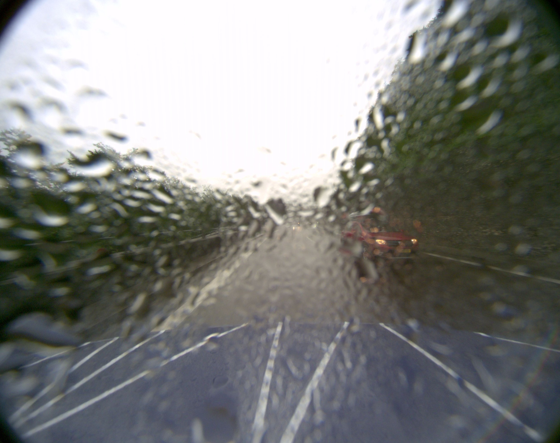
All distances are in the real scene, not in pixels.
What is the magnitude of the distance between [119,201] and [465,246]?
3307 cm

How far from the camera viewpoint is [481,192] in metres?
8.28

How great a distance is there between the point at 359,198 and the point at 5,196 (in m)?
32.1

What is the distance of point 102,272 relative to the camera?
364 cm

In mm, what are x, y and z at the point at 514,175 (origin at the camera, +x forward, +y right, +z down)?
(7136, 8469, -1750)

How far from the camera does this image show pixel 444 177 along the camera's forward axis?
413 inches

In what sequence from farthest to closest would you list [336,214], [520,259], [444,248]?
[336,214], [444,248], [520,259]

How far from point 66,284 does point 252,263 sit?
5.50 m

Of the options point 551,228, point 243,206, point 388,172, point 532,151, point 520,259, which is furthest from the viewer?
point 243,206

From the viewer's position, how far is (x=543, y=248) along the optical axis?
5.86m

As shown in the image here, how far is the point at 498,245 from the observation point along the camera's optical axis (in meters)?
7.08

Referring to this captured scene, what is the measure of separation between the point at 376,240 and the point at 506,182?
5.02m

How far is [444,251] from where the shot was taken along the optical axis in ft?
29.5

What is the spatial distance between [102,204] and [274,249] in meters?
26.9

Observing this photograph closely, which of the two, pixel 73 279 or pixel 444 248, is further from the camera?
pixel 444 248

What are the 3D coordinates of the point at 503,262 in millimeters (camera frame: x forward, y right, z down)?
(6555, 7412, 1305)

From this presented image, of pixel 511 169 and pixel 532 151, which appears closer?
pixel 532 151

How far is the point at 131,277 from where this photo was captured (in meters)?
4.36

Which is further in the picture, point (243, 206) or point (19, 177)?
point (243, 206)

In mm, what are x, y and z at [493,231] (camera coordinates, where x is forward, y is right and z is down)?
(7378, 7961, 297)

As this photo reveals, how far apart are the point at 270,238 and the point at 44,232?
16.4 metres

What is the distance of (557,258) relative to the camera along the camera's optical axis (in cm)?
555

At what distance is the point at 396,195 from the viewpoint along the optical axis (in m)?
15.0
